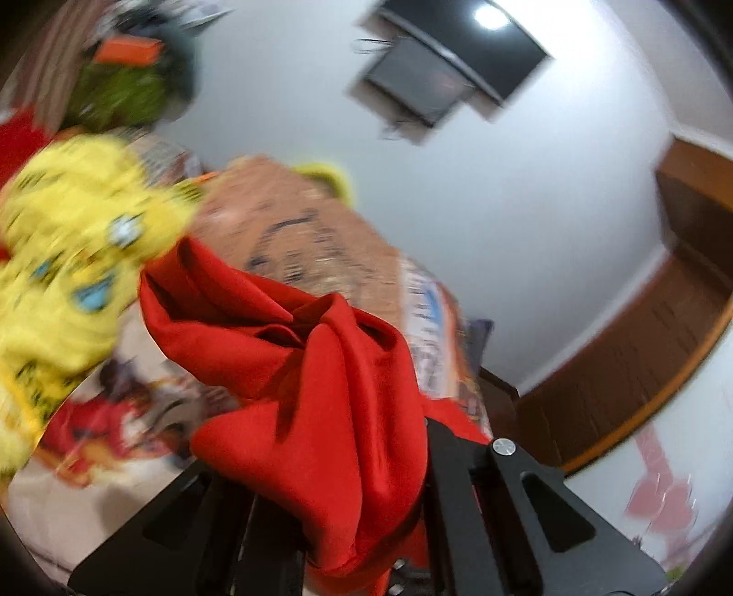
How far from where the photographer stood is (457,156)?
116.0 cm

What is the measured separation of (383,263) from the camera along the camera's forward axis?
638 mm

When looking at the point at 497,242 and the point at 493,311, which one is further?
the point at 493,311

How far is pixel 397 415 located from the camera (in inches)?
2.93

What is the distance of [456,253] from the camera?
1449 millimetres

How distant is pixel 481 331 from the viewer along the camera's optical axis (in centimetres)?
153.0

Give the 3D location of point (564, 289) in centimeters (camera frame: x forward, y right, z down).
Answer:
(156.2, 133.9, -3.8)

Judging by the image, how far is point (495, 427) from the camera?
163.5cm

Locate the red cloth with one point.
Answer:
(320,404)

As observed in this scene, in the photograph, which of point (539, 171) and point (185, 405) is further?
point (539, 171)

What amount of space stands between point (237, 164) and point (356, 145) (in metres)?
0.880

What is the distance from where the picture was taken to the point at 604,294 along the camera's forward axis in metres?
1.571

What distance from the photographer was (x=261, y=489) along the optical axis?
49 millimetres

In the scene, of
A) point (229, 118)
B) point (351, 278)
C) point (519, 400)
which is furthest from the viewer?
point (519, 400)

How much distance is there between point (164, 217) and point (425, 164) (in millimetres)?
1159

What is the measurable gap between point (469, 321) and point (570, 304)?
0.838m

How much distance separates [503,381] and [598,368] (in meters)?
0.832

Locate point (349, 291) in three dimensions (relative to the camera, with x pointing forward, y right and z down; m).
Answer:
(0.524, -0.032, -0.007)
